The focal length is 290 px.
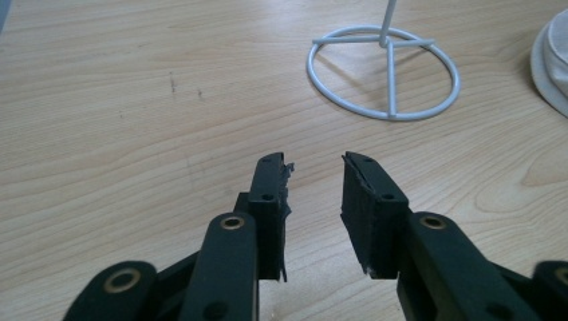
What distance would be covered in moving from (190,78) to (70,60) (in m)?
0.122

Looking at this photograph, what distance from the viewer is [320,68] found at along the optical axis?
26.9cm

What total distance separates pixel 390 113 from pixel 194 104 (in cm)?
15.5

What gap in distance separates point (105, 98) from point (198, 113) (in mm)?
83

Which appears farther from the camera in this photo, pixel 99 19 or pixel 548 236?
pixel 99 19

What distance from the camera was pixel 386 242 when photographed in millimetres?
78

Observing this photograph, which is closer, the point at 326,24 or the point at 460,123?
the point at 460,123

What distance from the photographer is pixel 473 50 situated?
0.291 metres

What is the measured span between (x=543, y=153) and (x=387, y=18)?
0.153 metres

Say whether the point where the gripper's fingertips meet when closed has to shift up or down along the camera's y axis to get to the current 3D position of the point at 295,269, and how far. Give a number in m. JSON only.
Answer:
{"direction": "down", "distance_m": 0.058}

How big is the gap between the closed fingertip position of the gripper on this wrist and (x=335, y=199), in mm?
82

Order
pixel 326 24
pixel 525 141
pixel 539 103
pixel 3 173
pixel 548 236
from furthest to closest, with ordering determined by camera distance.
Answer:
pixel 326 24 → pixel 539 103 → pixel 525 141 → pixel 3 173 → pixel 548 236

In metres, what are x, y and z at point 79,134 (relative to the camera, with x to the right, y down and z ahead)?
(-0.154, -0.020, 0.217)

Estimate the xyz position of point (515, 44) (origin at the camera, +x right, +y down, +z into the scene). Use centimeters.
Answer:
(24.0, -12.1, 29.9)

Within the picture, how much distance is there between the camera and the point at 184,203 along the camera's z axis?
0.601 ft

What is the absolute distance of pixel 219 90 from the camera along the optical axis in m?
0.249

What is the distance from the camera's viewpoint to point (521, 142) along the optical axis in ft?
0.715

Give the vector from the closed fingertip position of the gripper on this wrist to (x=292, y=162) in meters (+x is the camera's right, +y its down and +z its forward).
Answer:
(-0.004, -0.001, 0.091)

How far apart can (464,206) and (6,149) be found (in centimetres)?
31.8

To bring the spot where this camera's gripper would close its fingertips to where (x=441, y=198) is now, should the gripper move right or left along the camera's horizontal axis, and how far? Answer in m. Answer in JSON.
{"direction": "right", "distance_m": 0.092}

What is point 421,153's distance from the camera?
0.210m

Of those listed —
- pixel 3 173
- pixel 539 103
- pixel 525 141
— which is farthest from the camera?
pixel 539 103

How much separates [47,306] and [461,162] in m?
0.264

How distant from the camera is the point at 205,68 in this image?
0.266m

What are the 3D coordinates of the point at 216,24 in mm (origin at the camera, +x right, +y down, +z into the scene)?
(-73, -148, 313)

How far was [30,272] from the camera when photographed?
0.515 feet
